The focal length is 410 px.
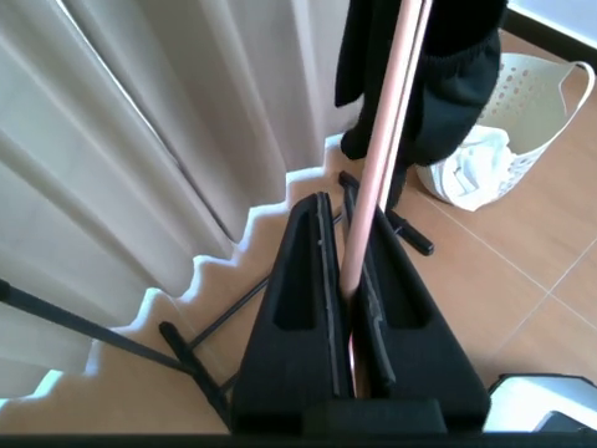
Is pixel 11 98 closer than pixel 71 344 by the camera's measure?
Yes

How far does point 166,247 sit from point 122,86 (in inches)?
21.16

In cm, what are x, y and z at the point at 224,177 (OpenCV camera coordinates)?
(-21.6, -13.6, 119.4)

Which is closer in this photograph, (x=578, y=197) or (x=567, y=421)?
(x=567, y=421)

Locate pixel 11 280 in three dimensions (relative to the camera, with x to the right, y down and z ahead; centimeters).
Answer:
(-62.4, 12.3, 88.4)

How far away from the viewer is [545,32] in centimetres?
150.4

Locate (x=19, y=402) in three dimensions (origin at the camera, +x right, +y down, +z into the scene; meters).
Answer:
(-0.860, 0.551, 1.250)

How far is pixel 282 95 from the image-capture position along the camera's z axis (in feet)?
3.71

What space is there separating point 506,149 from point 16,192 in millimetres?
1082

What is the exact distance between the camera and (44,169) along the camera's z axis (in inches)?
30.60

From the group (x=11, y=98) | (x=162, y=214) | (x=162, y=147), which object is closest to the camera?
(x=11, y=98)

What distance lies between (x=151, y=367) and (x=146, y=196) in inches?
21.47

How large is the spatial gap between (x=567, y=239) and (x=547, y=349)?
0.35m

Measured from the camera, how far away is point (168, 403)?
1172 millimetres

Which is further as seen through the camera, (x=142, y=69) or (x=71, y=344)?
(x=71, y=344)

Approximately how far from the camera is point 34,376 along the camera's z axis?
1165 millimetres

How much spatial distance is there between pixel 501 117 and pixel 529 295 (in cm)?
58.0

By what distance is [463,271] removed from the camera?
3.956ft

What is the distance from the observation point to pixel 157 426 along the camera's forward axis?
1144 mm

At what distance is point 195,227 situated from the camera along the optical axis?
1.18m

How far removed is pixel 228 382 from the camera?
1.15m

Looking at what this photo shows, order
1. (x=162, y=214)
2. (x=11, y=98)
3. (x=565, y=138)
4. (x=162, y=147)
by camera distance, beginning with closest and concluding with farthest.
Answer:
1. (x=11, y=98)
2. (x=162, y=147)
3. (x=162, y=214)
4. (x=565, y=138)

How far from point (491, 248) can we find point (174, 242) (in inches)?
37.84
